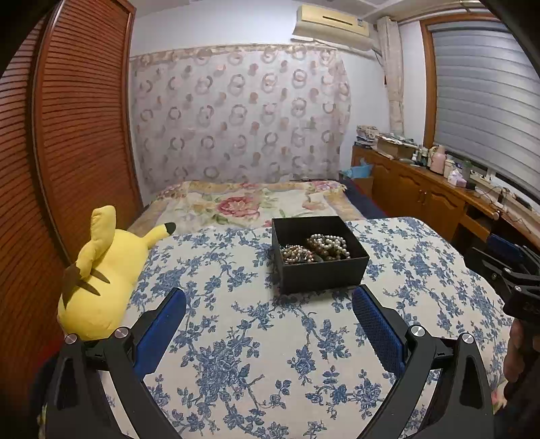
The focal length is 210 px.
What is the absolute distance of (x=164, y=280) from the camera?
0.304 m

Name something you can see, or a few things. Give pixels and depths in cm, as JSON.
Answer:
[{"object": "black box", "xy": [319, 253], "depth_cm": 32.6}, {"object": "flowered cloth", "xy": [236, 338], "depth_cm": 22.6}]

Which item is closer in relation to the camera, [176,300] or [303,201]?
[176,300]

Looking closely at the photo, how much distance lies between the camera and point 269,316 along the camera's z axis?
0.255m

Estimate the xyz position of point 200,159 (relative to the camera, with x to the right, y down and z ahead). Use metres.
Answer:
(-0.713, -0.724, 1.967)

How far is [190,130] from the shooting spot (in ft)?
5.911

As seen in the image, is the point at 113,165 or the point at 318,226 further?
the point at 113,165

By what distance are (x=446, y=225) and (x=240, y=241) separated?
4.649 feet

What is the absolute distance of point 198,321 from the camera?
0.799 ft

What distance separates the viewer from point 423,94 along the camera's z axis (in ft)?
4.191

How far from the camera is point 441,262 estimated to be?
0.325 m

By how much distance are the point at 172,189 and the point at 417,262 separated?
1381 mm

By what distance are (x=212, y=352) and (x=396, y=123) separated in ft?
7.841

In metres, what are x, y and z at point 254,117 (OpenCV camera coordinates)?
(-0.147, -1.122, 1.851)

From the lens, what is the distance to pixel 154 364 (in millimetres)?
64

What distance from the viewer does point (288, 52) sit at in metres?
1.523

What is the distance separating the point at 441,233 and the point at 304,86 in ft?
5.984

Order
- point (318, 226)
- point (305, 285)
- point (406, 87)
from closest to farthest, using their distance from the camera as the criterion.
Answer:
point (305, 285) → point (318, 226) → point (406, 87)
